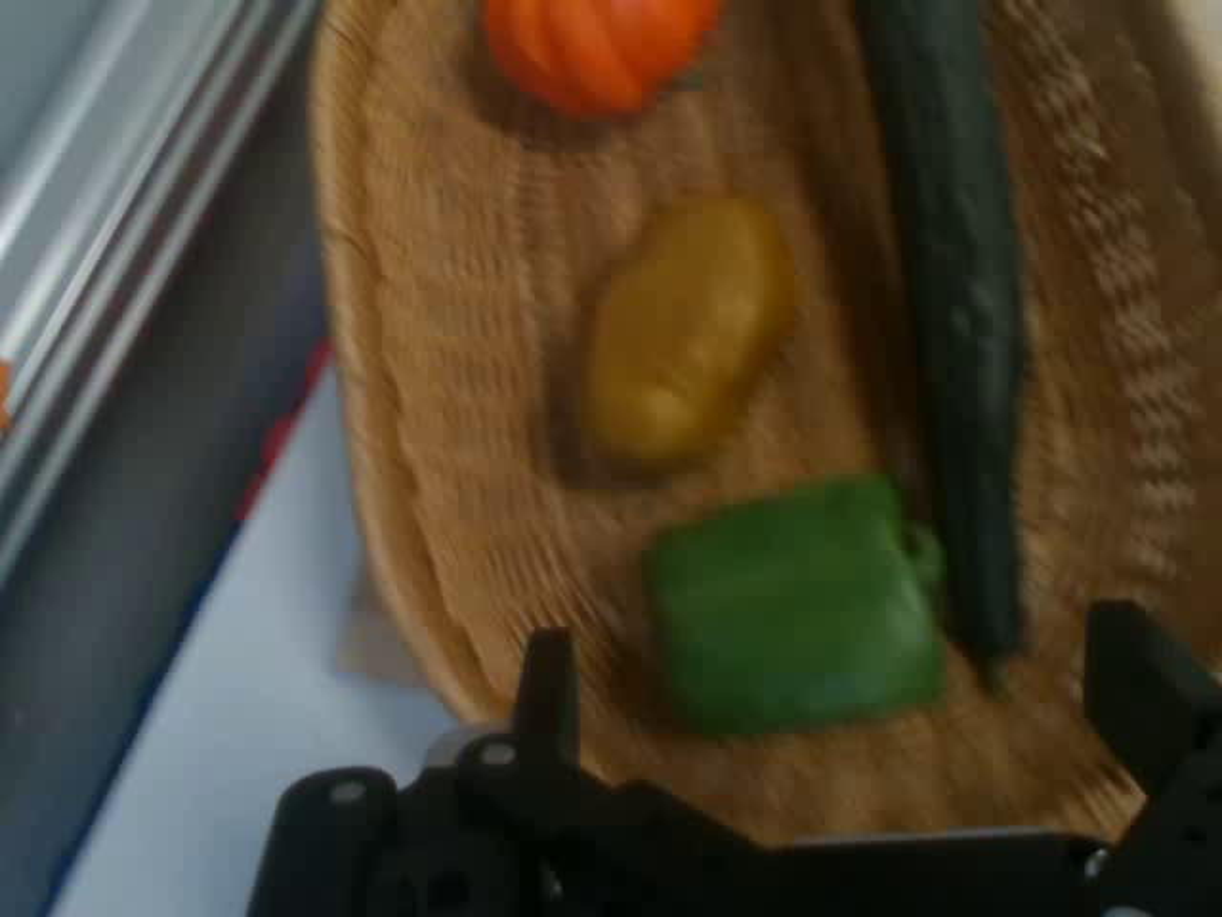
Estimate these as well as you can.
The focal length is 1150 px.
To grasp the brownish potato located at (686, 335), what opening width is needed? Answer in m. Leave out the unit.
0.054
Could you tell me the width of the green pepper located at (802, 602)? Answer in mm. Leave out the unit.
80
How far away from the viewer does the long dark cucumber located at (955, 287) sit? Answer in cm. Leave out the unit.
33.0
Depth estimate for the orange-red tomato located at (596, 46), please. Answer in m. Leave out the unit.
0.365
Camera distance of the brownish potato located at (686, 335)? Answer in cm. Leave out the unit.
32.5
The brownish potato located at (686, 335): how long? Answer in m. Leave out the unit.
0.088
